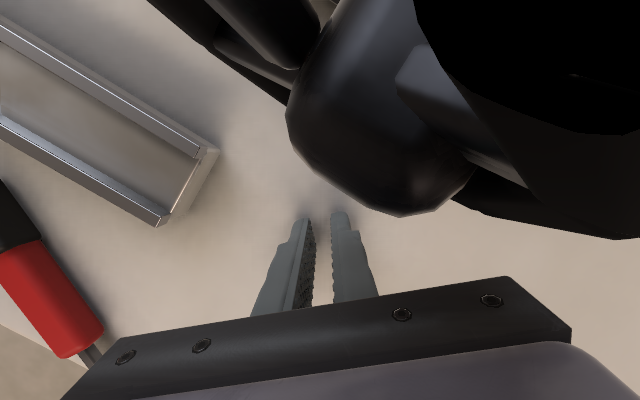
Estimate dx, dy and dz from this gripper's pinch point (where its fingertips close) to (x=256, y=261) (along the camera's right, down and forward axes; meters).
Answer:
(-0.048, 0.022, 0.006)

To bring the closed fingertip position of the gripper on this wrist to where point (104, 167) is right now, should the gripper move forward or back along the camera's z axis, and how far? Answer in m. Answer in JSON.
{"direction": "back", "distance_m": 0.028}

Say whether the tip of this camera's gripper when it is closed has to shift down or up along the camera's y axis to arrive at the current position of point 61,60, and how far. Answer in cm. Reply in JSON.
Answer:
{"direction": "up", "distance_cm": 9.4}

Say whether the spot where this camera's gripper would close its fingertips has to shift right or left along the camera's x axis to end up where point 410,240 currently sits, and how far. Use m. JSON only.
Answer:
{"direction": "right", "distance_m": 0.061}

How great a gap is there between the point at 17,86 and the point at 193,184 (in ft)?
0.351

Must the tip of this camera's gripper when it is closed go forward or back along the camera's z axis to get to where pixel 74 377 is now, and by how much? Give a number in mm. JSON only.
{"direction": "forward", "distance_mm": 947}

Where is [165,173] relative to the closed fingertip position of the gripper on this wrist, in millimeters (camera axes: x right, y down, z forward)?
(-93, -37, -28)

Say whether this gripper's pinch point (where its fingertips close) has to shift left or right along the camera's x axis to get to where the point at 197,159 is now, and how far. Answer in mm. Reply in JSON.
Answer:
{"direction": "left", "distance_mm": 74}

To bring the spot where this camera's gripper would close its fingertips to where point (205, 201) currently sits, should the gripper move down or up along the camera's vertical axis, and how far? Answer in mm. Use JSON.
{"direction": "up", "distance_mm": 21}

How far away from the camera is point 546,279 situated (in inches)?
7.56

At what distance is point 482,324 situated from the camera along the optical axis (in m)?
0.056

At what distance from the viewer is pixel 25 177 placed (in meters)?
0.181

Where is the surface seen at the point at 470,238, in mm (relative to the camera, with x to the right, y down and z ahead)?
(106, 27, 187)

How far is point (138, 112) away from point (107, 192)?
0.048 m

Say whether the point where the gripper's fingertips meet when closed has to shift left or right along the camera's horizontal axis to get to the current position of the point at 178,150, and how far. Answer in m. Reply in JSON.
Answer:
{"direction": "left", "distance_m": 0.084}

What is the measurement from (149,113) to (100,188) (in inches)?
1.95

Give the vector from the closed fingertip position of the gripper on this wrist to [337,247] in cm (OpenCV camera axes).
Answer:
(0.6, 0.1, -5.5)

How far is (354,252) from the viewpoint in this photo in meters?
0.119

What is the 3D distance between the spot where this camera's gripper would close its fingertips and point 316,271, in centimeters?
3.1

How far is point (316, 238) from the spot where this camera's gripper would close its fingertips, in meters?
0.008
